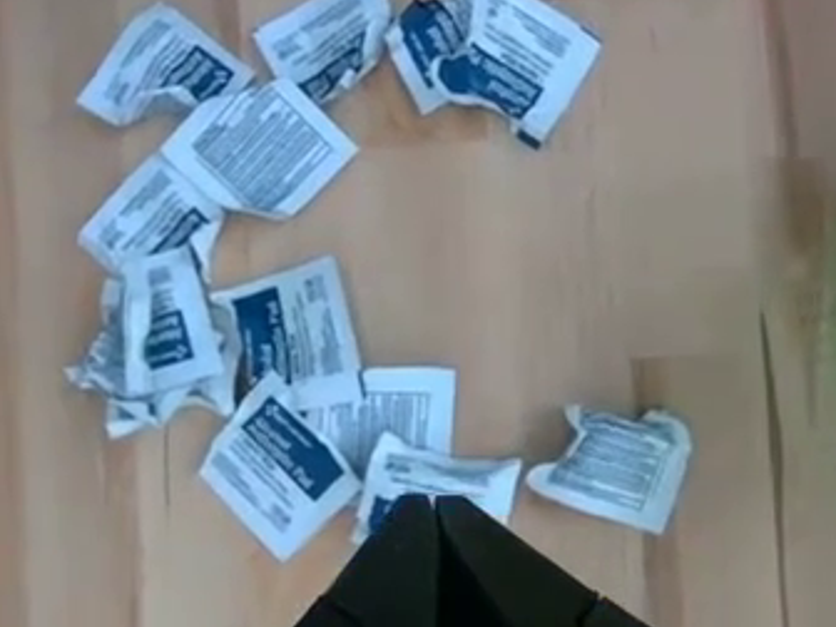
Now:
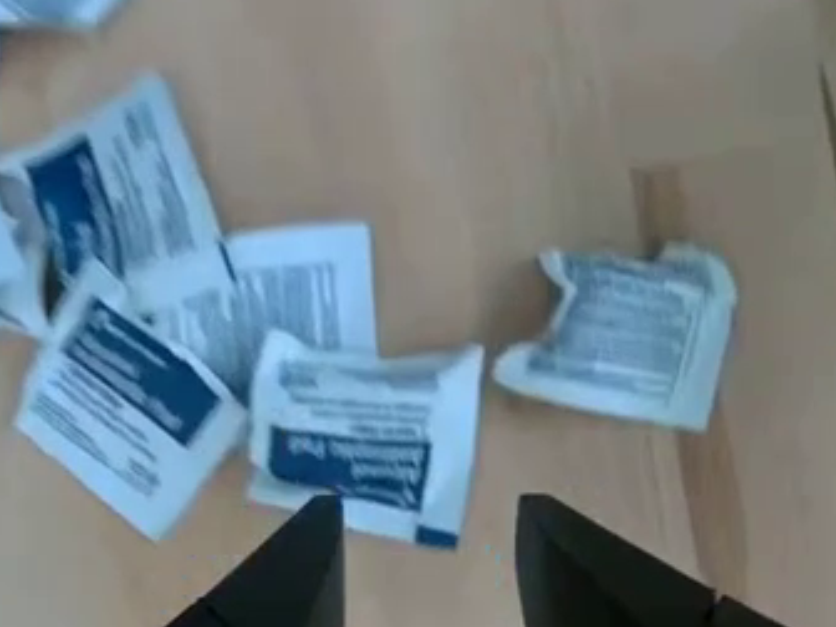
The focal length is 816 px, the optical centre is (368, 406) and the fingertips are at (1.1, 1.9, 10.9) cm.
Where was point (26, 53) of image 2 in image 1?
[240, 227]
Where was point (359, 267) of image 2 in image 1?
[446, 398]
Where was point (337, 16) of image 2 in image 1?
[451, 231]
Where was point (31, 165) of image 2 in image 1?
[235, 300]
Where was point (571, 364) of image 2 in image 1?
[577, 480]
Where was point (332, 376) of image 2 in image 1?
[419, 467]
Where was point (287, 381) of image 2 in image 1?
[389, 467]
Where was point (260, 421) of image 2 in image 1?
[368, 491]
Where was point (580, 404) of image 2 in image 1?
[581, 507]
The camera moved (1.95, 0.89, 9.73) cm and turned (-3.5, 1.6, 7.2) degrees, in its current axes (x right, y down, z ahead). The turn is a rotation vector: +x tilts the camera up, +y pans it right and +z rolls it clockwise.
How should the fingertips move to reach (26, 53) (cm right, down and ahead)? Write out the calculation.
Same point in image 1: (240, 227)
Lens distortion: small
With the camera's turn undone = (240, 227) rotated by (3.5, -1.6, -7.2) degrees = (189, 192)
Shift in x = 189 − 26 = 163 px
Pixels from centre = 189 − 368 = -179 px
Depth = (focal length × move right − pixels from centre × move ahead) ÷ shift = (816 × 1.95 − (-179) × 9.73) ÷ 163 = (1591.2 − (-1741.67)) ÷ 163 = 3332.87 ÷ 163 = 20.4 cm
Right of the camera ≈ -8.7 cm
Down from the camera ≈ -8.9 cm
Offset = (right, down, depth) − fingertips = (-8.7, -8.9, 20.4) − (1.1, 1.9, 10.9) = (-9.8, -10.8, 9.5) cm
Between the fingers? no
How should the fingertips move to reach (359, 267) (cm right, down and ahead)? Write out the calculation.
Same point in image 1: (446, 398)
Lens distortion: small
With the camera's turn undone = (446, 398) rotated by (3.5, -1.6, -7.2) degrees = (419, 340)
Shift in y = 340 − 267 = 73 px
Pixels from centre = 340 − 406 = -66 px
Depth = (focal length × move down − pixels from centre × move ahead) ÷ shift = (816 × 0.89 − (-66) × 9.73) ÷ 73 = (726.24 − (-642.18)) ÷ 73 = 1368.42 ÷ 73 = 18.7 cm
Right of the camera = (x − centre x) × depth ÷ focal length = (359 − 368) × 18.7 ÷ 816 = -0.2 cm
Down from the camera = (y − centre y) × depth ÷ focal length = (267 − 406) × 18.7 ÷ 816 = -3.2 cm
Offset = (right, down, depth) − fingertips = (-0.2, -3.2, 18.7) − (1.1, 1.9, 10.9) = (-1.3, -5.1, 7.8) cm
Between the fingers? no
